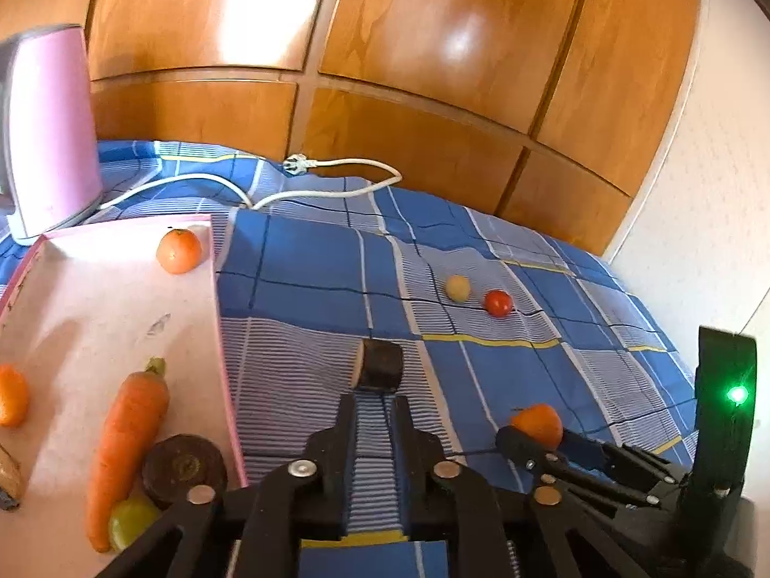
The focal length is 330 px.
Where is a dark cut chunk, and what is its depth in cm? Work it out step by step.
Location: (379, 372)
Opposite edges: (376, 392), (382, 339)
Size in pixels = √((382 - 376)² + (392 - 339)²) = 53 px
Actual size ≈ 3.3 cm
Depth = focal length × actual size / size in pixels = 330 × 3.3 / 53 = 20.5 cm
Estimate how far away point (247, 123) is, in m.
0.394
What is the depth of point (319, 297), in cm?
27.2
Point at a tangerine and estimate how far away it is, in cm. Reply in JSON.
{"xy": [179, 250], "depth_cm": 22.4}
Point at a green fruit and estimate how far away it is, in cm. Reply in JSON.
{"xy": [131, 520], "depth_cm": 8.7}
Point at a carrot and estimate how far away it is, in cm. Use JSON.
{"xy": [125, 443], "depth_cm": 11.2}
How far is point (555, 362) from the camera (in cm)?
28.9
